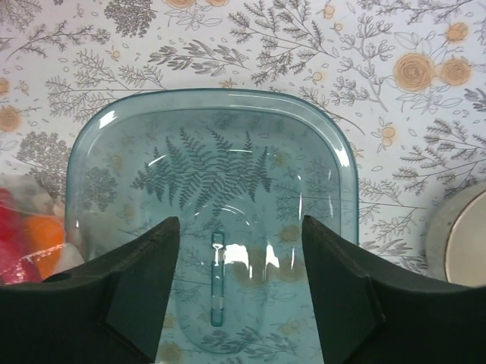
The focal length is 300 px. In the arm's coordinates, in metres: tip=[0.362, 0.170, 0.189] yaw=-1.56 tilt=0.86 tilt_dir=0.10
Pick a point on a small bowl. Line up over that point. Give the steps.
Small bowl: at (463, 243)
Going straight down, the gripper lands at: (259, 201)
Error right in the picture ≈ 0.207 m
Error up in the picture ≈ -0.041 m
Picture right, in the arm's axes = (cos(yaw), sin(yaw)) = (cos(-1.56), sin(-1.56)) = (0.011, -1.000)
Picture up, in the arm's axes = (-sin(yaw), cos(yaw)) = (1.000, 0.011)
Move = error right × picture right + error up × picture up = 0.207 × (0.011, -1.000) + (-0.041) × (1.000, 0.011) = (-0.039, -0.207) m
New position = tip + move = (0.362, 0.170) + (-0.039, -0.207) = (0.323, -0.037) m
Distance to move = √((-0.039)² + (-0.207)²) = 0.211 m
Already lined up (within 0.02 m)? 0.211 ≥ 0.02, so no
